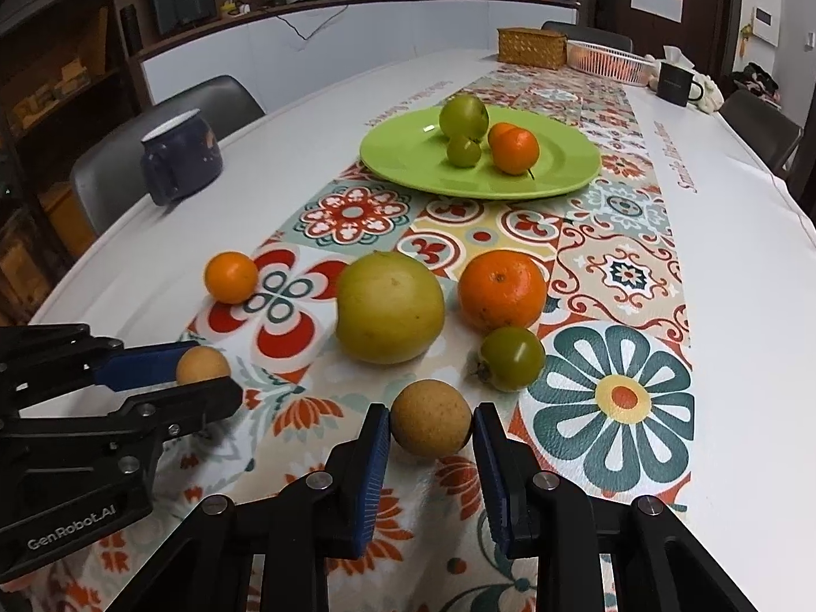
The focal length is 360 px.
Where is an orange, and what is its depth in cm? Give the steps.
Pixel: (501, 286)
Endpoints: (459, 295), (545, 284)
Size in pixels = √((545 - 459)² + (295 - 284)²) = 87 px
Actual size ≈ 4.0 cm
Depth = focal length × actual size / size in pixels = 360 × 4.0 / 87 = 16.6 cm
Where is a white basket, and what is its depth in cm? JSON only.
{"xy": [616, 64], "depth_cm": 61.7}
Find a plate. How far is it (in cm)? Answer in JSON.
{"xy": [404, 150], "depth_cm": 30.7}
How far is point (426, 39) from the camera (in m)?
1.561
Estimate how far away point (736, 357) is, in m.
0.156
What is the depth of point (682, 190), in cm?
28.0
